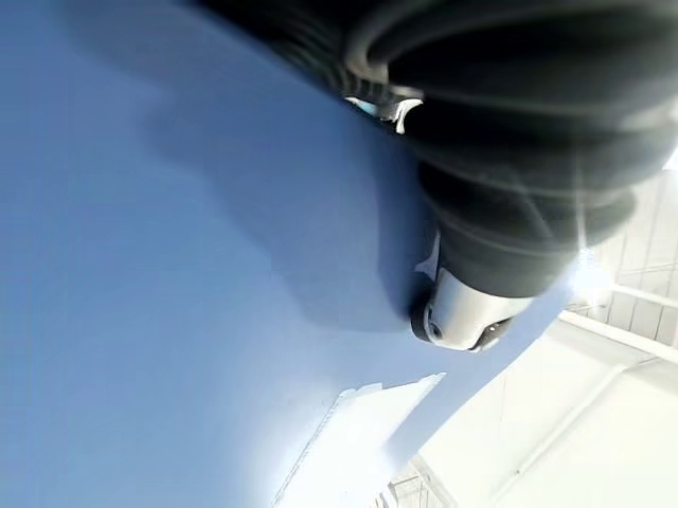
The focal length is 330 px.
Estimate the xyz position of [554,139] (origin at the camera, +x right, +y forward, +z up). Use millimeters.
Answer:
(35, 55, 22)

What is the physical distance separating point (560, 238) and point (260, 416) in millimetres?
105

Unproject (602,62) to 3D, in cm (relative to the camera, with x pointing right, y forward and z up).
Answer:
(3.9, 4.9, 3.1)

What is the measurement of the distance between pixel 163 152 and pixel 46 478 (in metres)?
0.087

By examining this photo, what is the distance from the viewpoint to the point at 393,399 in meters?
0.161

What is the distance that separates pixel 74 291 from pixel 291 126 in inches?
2.01

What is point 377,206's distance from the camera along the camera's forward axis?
0.083 meters

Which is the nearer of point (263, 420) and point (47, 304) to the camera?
point (47, 304)

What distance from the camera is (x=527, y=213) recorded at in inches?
2.56

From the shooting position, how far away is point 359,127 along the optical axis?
0.225 ft

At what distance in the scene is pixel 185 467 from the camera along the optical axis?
0.348ft

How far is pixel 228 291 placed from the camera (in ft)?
0.255

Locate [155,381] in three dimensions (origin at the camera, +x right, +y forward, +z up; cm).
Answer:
(-4.6, 8.0, -2.7)

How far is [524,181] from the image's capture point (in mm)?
61

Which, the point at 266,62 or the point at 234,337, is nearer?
the point at 266,62

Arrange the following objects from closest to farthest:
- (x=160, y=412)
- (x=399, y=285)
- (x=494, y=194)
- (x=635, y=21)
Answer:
1. (x=635, y=21)
2. (x=494, y=194)
3. (x=160, y=412)
4. (x=399, y=285)

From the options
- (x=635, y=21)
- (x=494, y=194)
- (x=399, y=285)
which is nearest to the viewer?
(x=635, y=21)

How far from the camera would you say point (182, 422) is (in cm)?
9.3

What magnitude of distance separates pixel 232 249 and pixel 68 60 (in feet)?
0.127

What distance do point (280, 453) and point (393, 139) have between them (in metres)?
0.132

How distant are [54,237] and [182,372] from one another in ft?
0.139

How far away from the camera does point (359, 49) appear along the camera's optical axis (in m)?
0.063
